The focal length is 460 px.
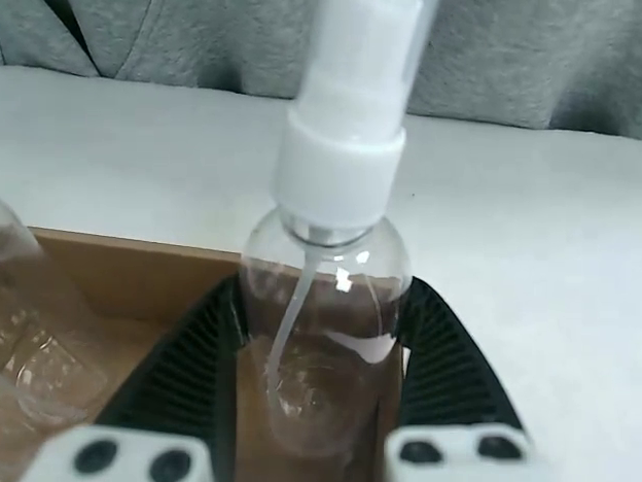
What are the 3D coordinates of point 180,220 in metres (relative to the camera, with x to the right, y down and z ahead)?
(-0.074, -0.011, 0.246)

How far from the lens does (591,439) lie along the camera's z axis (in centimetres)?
17.4

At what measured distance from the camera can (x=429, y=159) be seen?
272 millimetres

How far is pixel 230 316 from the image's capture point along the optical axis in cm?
12.2

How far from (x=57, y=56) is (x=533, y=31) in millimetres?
306

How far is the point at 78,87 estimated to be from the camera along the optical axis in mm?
328

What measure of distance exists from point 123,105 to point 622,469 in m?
0.331

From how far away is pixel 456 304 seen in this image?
0.694 feet

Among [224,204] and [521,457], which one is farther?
[224,204]

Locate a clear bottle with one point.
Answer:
[327,345]

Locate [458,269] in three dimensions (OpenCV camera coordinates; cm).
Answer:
(6.7, 1.4, 22.4)

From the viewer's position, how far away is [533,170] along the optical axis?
26.4cm

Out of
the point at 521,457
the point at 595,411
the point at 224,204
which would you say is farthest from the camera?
the point at 224,204

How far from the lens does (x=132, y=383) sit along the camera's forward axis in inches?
3.57

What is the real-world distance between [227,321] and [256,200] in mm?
142

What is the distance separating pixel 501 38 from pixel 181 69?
0.194m

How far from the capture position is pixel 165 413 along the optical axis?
0.282ft
